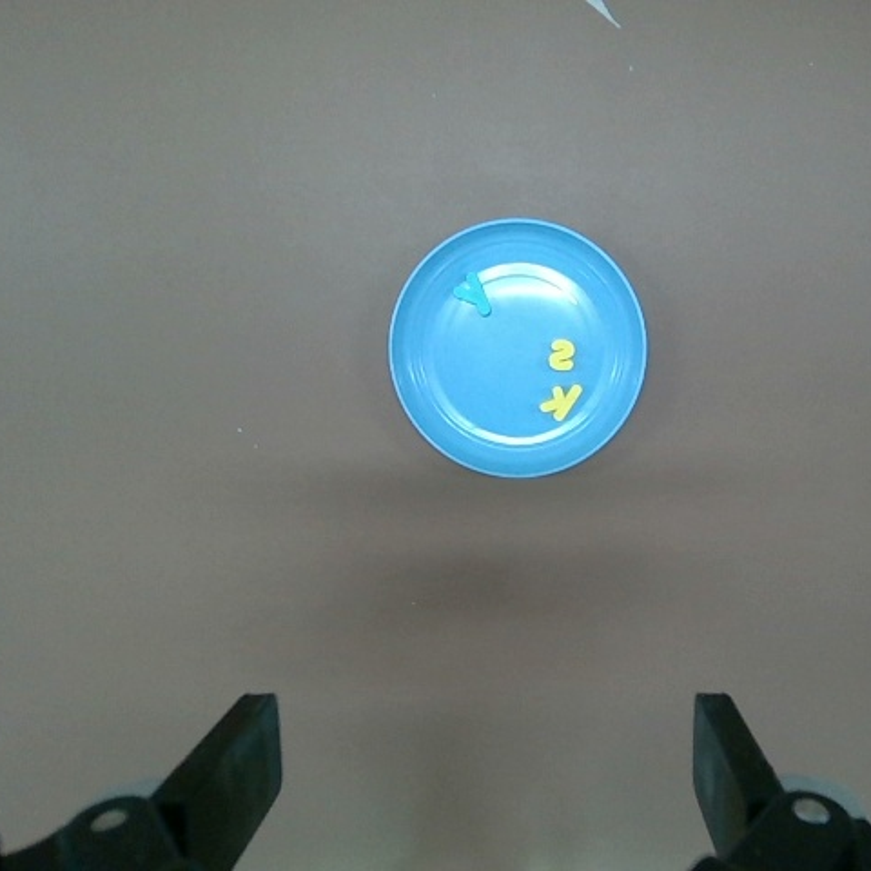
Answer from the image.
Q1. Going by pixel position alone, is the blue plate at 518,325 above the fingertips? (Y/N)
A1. Y

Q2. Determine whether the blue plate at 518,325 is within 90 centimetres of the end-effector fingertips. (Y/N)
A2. Y

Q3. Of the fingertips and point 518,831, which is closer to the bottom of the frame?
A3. point 518,831

